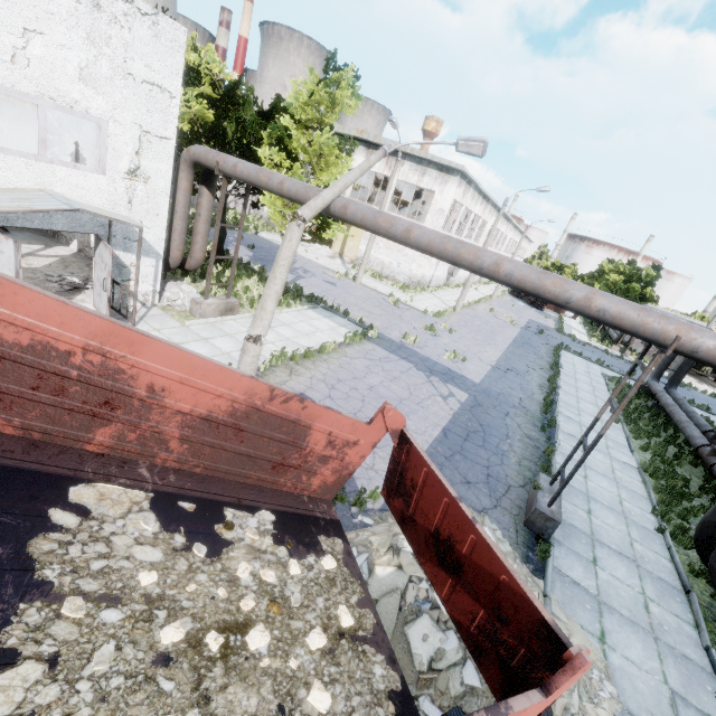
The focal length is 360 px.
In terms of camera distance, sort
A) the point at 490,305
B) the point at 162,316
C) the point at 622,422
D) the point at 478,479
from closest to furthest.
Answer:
the point at 478,479, the point at 162,316, the point at 622,422, the point at 490,305

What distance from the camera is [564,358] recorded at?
2667cm

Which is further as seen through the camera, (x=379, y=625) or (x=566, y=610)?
(x=566, y=610)

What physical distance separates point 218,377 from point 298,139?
1530 cm

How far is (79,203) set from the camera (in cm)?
884

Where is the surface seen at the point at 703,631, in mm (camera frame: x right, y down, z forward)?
(6895, 5465, 7152)

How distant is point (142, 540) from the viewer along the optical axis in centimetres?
306

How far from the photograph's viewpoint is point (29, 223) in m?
8.82

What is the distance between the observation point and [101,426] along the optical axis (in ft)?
11.3

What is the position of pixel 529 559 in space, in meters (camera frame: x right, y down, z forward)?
(3.62, 4.25, 7.54)

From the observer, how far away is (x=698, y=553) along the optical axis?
7883 millimetres

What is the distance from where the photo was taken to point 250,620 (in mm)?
3072

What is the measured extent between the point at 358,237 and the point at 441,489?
31.3 m

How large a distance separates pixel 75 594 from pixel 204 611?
0.92 meters

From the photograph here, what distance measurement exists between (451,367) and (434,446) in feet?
23.6

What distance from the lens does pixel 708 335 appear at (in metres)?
6.31

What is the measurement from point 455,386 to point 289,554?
1192cm

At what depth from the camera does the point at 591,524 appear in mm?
9359

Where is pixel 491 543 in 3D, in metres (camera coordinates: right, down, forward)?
(1.36, 1.89, 3.65)

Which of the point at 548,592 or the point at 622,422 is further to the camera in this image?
the point at 622,422

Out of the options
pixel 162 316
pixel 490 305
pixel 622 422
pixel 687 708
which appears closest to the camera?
pixel 687 708

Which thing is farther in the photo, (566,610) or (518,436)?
(518,436)

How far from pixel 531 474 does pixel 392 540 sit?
21.3ft
